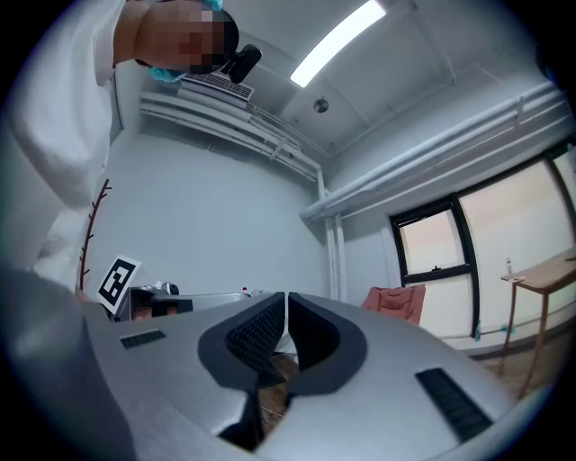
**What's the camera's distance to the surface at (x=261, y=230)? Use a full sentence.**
The surface at (x=261, y=230) has a depth from the camera of 1.69 meters.

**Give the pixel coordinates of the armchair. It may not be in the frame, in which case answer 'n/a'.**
(x=395, y=302)

